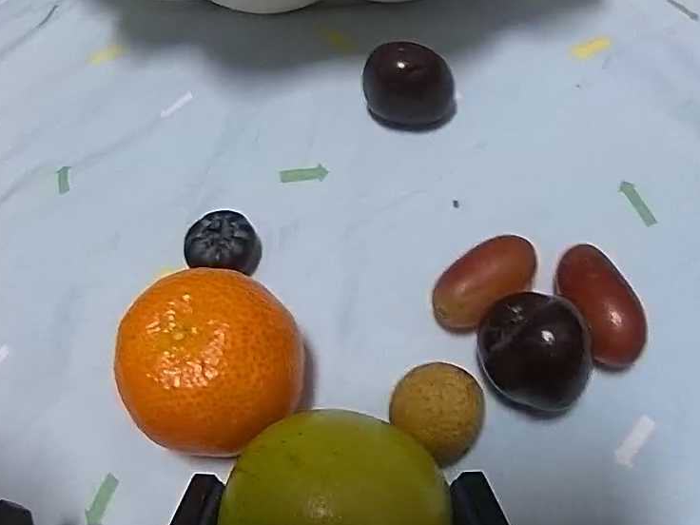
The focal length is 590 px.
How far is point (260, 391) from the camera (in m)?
0.126
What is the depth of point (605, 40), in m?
0.179
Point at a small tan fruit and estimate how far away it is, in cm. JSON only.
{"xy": [436, 402], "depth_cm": 12.5}
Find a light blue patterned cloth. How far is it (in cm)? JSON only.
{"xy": [695, 93], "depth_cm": 16.4}
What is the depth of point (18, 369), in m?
0.166
